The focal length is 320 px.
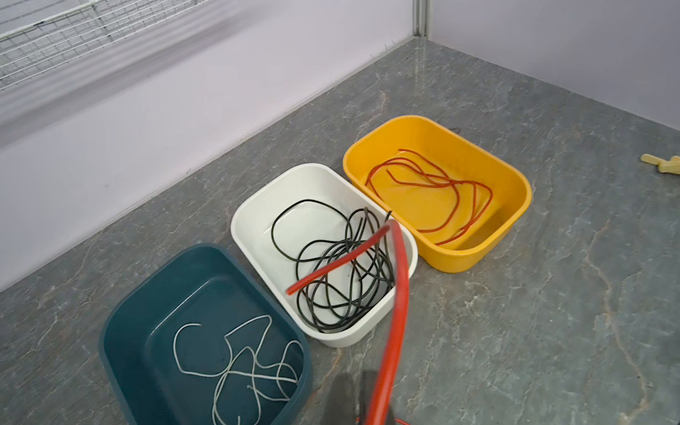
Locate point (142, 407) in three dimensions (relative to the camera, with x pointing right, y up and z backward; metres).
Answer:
(-0.203, -0.188, -0.341)

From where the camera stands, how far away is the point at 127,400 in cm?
32.8

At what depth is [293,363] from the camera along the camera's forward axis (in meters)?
0.377

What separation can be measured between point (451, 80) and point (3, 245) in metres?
0.847

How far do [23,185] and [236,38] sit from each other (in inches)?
16.07

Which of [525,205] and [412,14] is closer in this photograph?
[525,205]

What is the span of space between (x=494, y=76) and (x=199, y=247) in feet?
2.069

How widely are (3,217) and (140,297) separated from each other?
0.310 metres

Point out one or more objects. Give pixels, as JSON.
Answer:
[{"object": "loose red cable", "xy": [400, 301]}]

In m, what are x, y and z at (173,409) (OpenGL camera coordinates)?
(-0.186, -0.208, -0.370)

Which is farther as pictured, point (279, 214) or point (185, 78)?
point (185, 78)

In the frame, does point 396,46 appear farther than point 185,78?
Yes

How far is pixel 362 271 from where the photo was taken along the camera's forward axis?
1.432 feet

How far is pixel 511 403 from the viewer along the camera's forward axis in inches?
12.62

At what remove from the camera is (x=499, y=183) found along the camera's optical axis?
442mm

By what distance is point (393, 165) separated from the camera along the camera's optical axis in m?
0.543

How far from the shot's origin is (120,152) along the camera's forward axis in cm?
57.6

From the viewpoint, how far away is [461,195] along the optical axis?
0.481 m
